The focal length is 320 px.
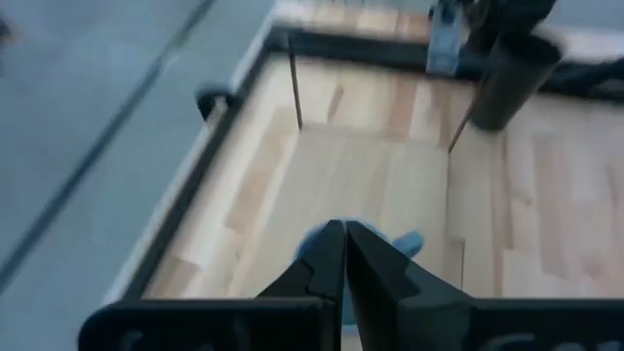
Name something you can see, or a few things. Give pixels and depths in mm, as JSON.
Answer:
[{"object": "dark cup", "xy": [509, 82], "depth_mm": 393}]

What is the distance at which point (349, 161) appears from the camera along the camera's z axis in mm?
408

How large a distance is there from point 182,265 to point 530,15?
535 mm

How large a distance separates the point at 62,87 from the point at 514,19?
91.36 inches

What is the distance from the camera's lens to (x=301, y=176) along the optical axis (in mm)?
400

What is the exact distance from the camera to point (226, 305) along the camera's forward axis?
0.114ft

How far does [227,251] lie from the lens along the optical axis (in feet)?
1.32

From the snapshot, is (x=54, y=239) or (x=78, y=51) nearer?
(x=54, y=239)

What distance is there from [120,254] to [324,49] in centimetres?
121.6

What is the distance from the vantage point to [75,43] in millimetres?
2080

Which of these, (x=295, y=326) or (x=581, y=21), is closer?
(x=295, y=326)

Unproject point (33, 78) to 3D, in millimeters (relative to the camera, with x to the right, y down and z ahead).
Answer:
(-1730, -617, 1923)

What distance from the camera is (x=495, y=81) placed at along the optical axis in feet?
1.33

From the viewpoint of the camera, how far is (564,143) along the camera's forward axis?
0.45m

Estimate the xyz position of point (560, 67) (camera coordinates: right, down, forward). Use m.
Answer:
(0.393, -0.178, 0.500)

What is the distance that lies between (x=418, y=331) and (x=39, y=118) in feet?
7.64

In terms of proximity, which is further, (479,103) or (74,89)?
(74,89)

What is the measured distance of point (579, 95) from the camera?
0.49 metres
